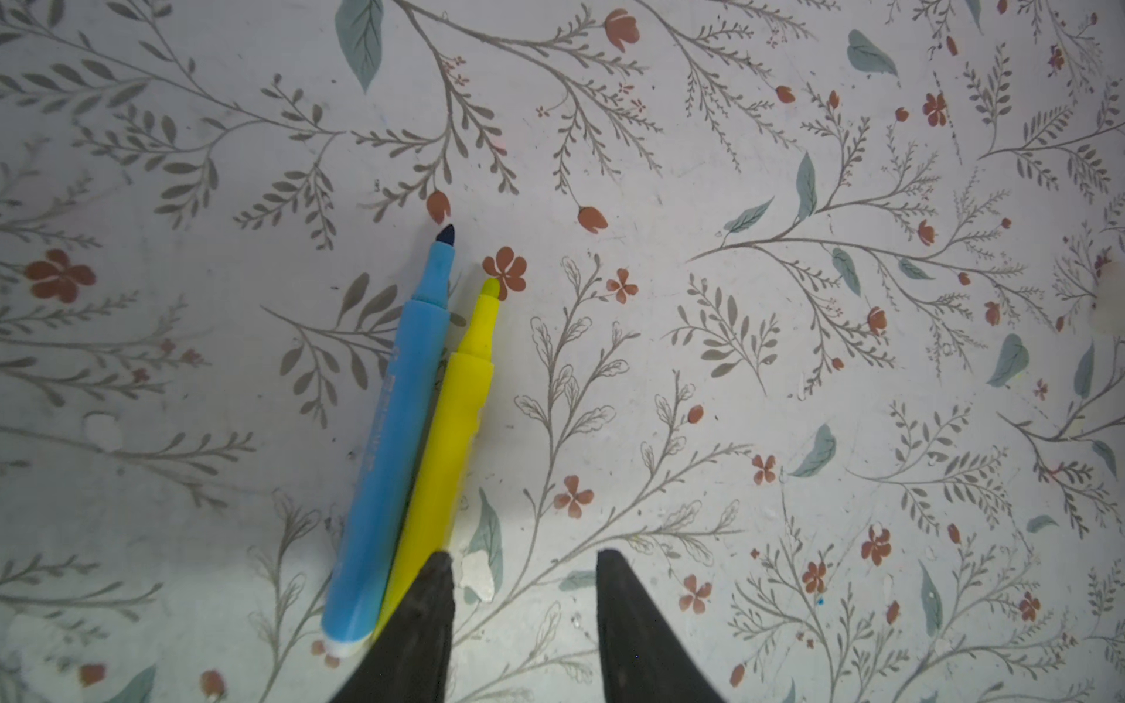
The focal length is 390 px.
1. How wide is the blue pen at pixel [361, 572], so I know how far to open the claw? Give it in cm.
About 1.5cm.
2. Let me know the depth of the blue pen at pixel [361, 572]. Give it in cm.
Looks like 11.3cm.
